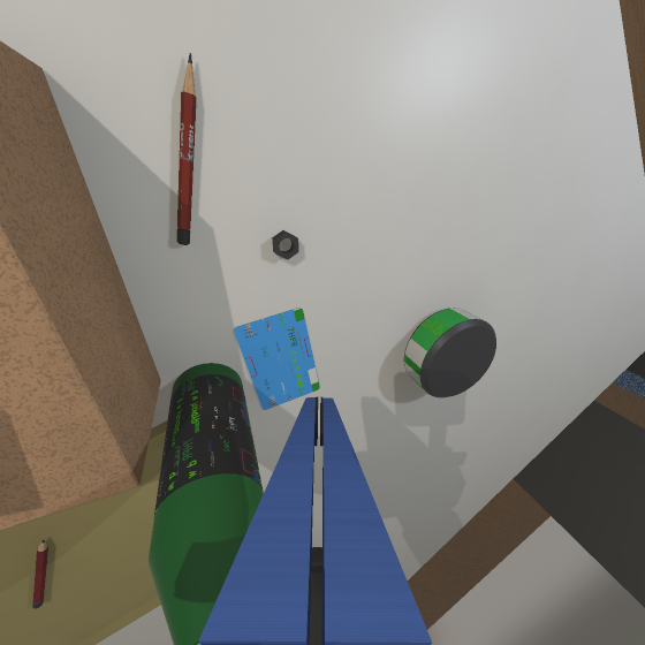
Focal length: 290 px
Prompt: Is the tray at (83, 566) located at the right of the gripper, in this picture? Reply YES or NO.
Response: NO

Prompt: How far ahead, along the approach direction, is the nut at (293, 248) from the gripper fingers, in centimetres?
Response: 9.6 centimetres

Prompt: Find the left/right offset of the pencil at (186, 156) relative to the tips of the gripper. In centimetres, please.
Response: Left 7.2 centimetres

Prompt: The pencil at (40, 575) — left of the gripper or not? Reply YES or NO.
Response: YES

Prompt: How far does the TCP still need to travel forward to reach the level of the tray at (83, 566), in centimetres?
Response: 2.0 centimetres

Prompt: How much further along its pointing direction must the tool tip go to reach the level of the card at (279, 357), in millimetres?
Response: 93 millimetres

